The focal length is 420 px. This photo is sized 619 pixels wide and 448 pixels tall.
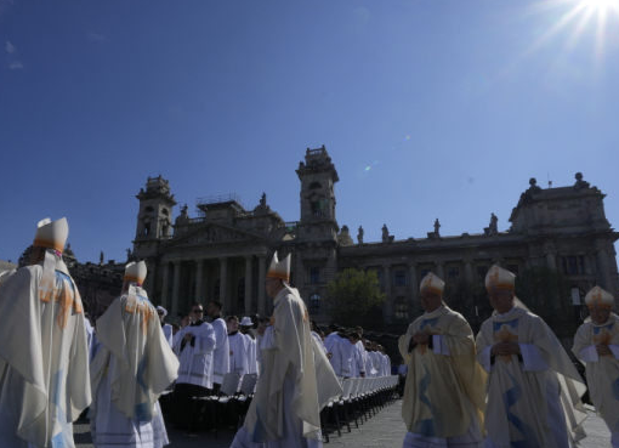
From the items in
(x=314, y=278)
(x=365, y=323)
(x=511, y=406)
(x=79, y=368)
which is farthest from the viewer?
(x=314, y=278)

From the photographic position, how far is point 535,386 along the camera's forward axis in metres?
4.06

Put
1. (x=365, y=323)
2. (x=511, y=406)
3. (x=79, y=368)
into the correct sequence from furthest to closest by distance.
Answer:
(x=365, y=323) → (x=511, y=406) → (x=79, y=368)

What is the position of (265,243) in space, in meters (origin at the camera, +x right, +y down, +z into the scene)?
(-5.16, 2.36, 47.75)

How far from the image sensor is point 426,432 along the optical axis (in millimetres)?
4479

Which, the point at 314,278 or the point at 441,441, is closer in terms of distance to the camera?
the point at 441,441

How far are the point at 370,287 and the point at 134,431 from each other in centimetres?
3595

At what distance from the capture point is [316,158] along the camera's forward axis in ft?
172

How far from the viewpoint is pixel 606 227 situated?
4445 centimetres

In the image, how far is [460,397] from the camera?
15.0 feet

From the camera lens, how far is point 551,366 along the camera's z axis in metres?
4.17

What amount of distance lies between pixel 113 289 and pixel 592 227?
49013mm

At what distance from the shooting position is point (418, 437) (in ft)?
14.9

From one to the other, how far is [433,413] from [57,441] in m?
3.65

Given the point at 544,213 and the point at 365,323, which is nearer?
the point at 365,323

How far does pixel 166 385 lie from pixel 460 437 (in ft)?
10.8

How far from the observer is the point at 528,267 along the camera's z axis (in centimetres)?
4479

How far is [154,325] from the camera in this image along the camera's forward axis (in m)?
4.75

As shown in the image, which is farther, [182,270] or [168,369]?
[182,270]

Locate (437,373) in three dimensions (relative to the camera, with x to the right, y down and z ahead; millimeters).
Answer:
(1414, 1678, 4685)

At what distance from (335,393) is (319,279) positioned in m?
42.7

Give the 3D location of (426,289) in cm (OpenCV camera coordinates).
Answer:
(140, 82, 520)

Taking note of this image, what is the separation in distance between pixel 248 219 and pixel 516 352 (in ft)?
160
